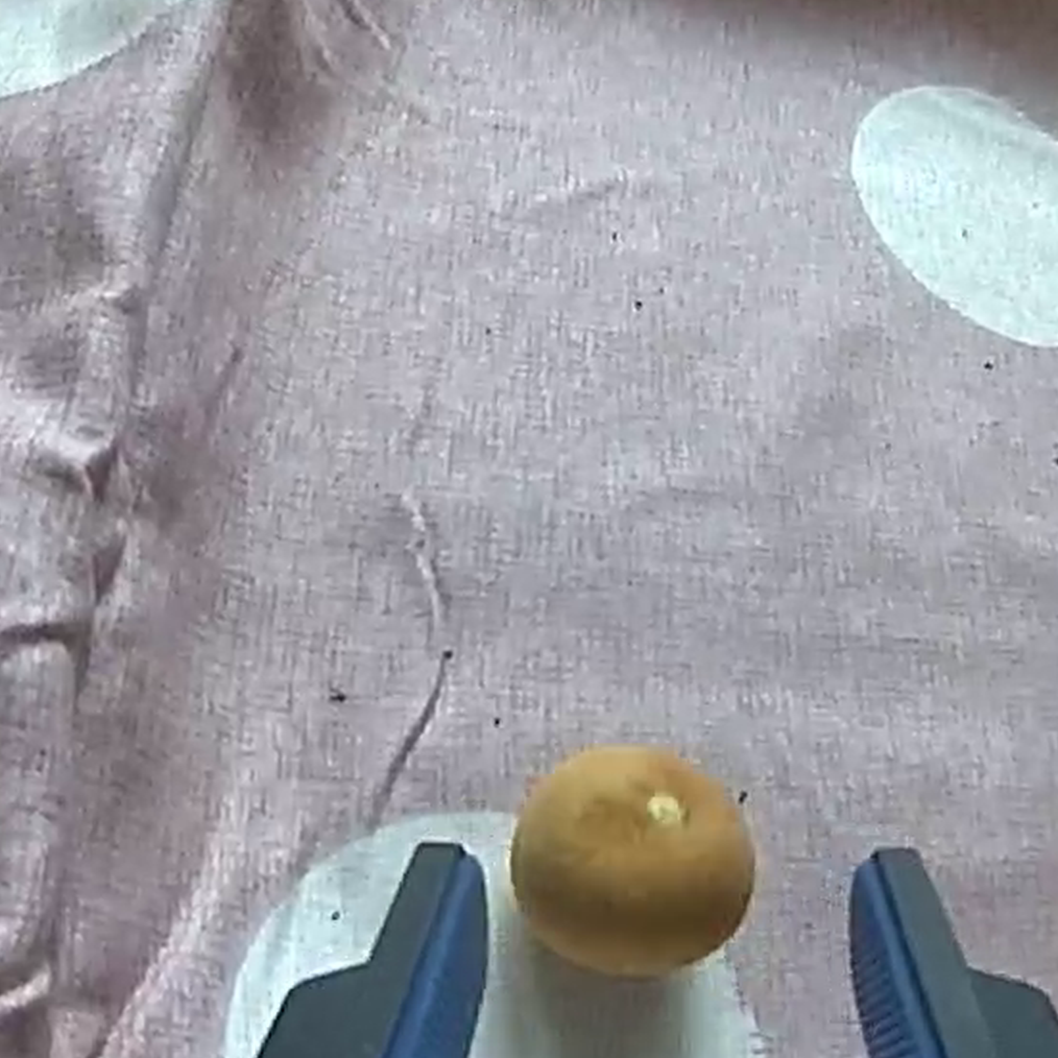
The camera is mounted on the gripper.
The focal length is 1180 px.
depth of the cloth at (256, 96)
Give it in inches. around 6.3in
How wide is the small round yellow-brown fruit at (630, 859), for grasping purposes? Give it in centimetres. around 2.6cm
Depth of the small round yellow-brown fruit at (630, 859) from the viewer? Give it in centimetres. around 11.9cm
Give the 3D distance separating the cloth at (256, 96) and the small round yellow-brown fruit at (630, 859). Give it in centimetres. around 12.5cm
